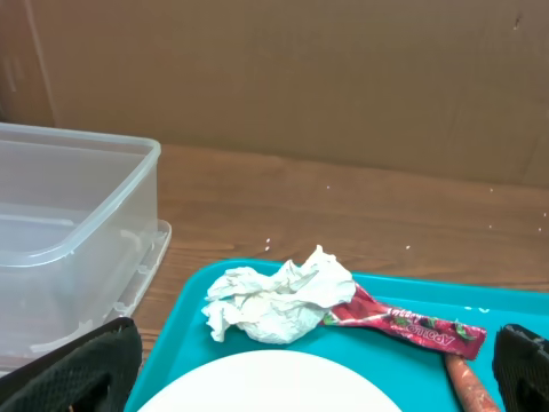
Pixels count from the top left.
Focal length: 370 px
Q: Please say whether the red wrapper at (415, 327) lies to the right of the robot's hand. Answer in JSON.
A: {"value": true}
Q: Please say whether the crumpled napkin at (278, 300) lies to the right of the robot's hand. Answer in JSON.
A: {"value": false}
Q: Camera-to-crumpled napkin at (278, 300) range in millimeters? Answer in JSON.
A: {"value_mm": 276}
